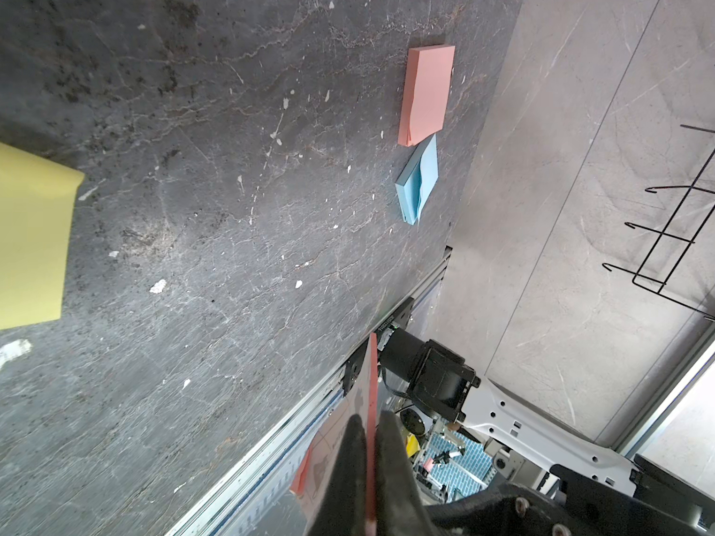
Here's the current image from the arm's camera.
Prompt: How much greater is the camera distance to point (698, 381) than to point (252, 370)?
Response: around 26.6 cm

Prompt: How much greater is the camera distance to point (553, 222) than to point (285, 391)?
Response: around 28.0 cm

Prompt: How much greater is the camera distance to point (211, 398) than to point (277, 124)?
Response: around 4.7 cm

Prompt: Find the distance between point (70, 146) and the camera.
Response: around 11.0 cm

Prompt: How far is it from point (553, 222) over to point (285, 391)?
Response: around 56.3 cm

